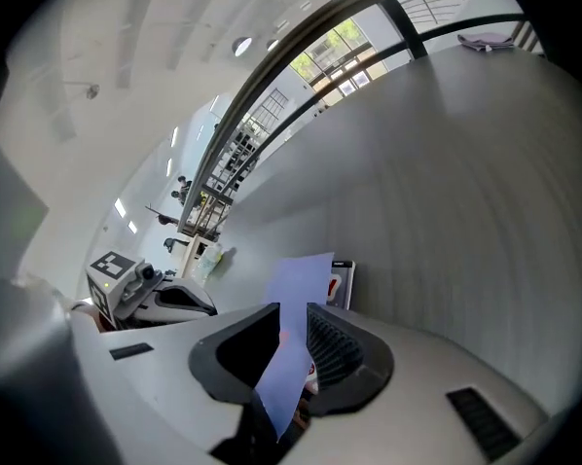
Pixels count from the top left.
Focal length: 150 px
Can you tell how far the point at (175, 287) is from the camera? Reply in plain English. That's 173 millimeters.
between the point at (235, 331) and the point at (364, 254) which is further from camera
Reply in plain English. It's the point at (364, 254).
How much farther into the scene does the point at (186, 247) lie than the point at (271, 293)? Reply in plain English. About 1991 millimeters further away.
